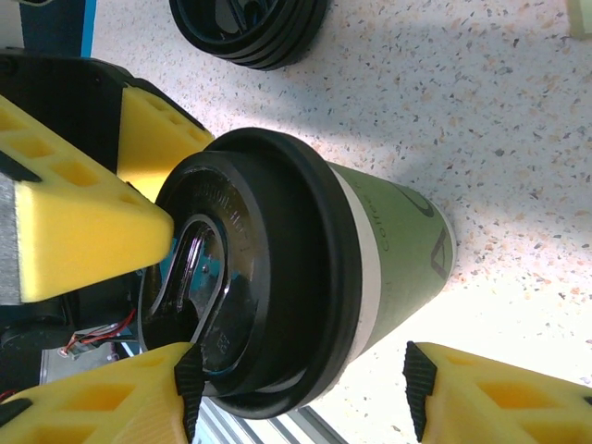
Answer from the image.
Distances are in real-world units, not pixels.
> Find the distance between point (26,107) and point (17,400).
~4.6 inches.
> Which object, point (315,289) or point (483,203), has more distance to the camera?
Point (483,203).
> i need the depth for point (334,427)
~9.2 inches.
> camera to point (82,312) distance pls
~14.4 inches.
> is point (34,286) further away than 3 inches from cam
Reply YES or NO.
YES.
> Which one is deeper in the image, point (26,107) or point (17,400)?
Point (26,107).
